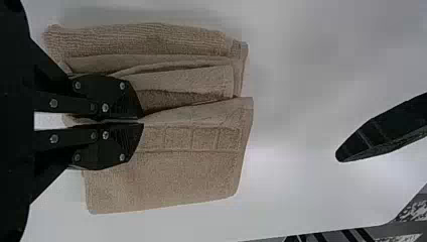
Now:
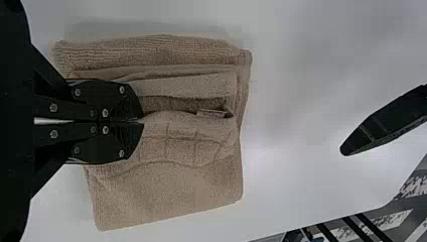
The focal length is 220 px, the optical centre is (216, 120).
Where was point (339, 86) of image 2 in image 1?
[344, 91]
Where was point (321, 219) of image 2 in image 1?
[319, 229]
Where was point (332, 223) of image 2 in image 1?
[332, 236]
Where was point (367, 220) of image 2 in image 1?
[368, 237]
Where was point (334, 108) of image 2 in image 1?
[337, 114]
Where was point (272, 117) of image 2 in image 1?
[270, 117]
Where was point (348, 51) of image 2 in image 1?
[355, 56]
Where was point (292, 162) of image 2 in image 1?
[289, 167]
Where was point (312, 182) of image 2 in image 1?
[309, 189]
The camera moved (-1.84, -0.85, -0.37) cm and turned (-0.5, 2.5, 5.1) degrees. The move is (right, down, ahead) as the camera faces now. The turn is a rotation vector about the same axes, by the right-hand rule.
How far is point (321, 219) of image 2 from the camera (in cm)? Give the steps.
Match in image 1: (319, 229)
Lens distortion: small
With the camera's turn undone = (319, 229) rotated by (0.5, -2.5, -5.1) degrees = (316, 216)
Parallax in x = 316 − 321 = -5 px, too small to triangulate
Depth by eye ≈ 50.8 cm
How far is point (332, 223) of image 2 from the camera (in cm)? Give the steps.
Match in image 1: (332, 236)
Lens distortion: small
With the camera's turn undone = (332, 236) rotated by (0.5, -2.5, -5.1) degrees = (329, 221)
Parallax in x = 329 − 332 = -3 px, too small to triangulate
Depth by eye ≈ 249.7 cm
